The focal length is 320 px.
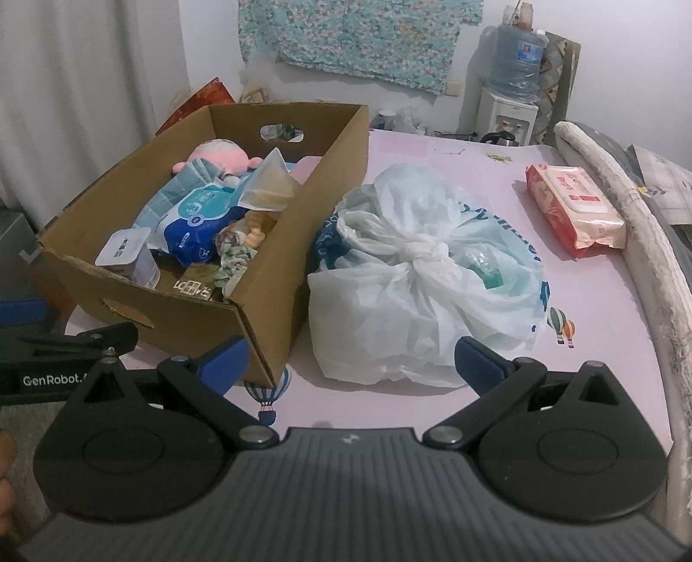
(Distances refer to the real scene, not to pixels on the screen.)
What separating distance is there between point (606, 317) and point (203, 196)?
1.784ft

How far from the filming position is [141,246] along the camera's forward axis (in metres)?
0.31

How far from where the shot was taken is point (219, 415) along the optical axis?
0.06m

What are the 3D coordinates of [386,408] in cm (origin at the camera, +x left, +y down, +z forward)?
(-2.8, 11.7, 25.9)

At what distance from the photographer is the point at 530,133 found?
56.46 inches

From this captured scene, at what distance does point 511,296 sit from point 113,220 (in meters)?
0.48

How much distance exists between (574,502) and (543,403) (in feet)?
0.16

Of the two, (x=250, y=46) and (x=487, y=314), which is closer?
(x=487, y=314)

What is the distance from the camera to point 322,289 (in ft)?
0.83

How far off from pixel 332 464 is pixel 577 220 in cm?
47.9

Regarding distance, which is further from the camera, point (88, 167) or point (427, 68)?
point (427, 68)

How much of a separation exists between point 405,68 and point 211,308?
1.91 meters

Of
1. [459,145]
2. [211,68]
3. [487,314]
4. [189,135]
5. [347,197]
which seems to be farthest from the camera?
[211,68]

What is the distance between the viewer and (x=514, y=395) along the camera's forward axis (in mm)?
69

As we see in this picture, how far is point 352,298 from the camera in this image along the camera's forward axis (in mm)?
241

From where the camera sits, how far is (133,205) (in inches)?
15.25

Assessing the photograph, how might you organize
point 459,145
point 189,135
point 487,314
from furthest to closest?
point 459,145, point 189,135, point 487,314

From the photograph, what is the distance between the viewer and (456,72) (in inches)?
61.61

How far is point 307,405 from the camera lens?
26.2cm

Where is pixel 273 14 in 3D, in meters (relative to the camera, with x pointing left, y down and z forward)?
(0.479, -1.549, 1.477)

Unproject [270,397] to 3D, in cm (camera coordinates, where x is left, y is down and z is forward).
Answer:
(7.3, 11.1, 26.6)

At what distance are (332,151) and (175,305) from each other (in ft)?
0.74

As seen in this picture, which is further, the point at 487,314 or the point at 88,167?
the point at 88,167
